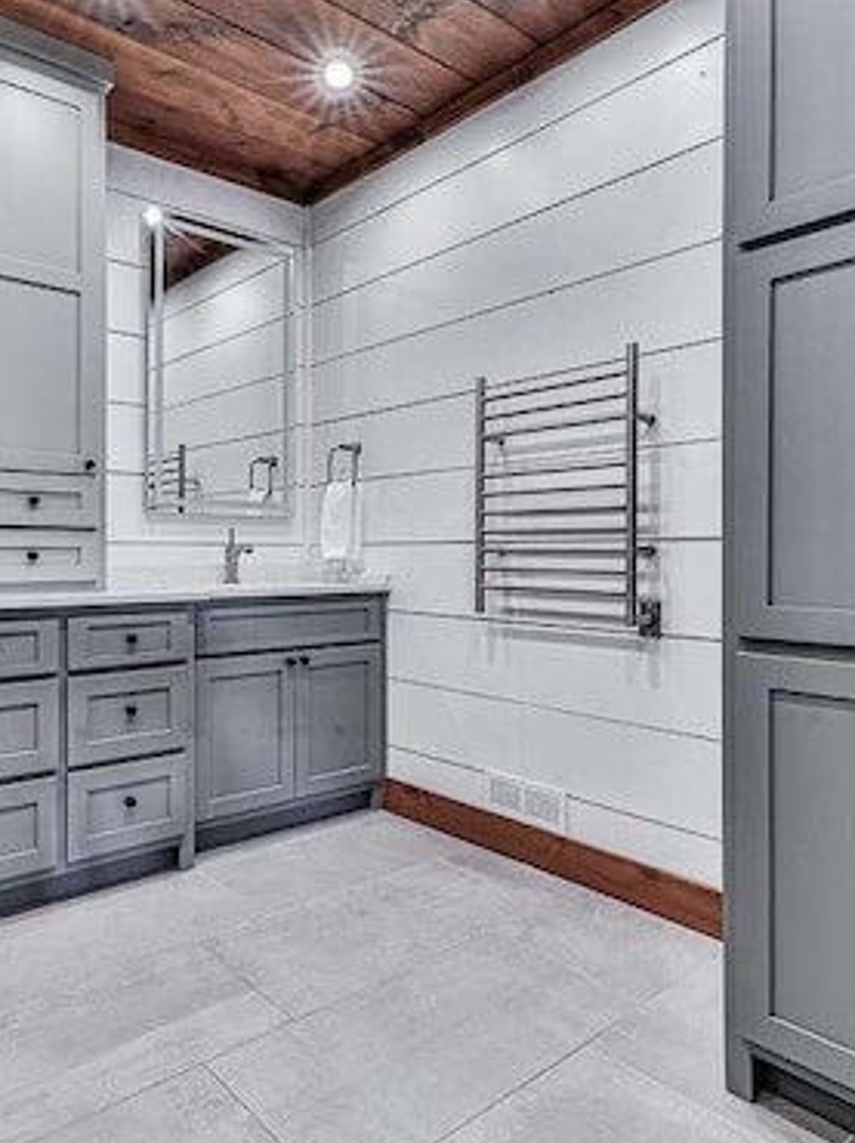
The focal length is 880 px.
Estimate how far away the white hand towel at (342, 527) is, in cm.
341.0
